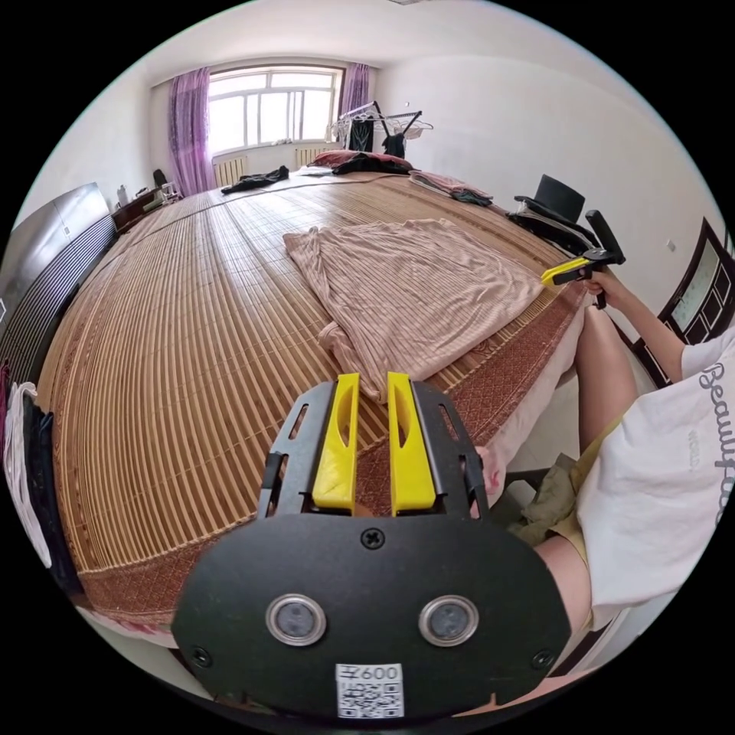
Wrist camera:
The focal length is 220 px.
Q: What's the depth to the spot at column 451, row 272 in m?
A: 0.436 meters
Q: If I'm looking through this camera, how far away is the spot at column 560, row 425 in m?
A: 1.076 meters
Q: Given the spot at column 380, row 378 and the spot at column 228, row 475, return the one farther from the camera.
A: the spot at column 380, row 378
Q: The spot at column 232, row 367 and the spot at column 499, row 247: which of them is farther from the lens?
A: the spot at column 499, row 247
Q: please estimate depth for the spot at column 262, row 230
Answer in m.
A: 0.511 meters
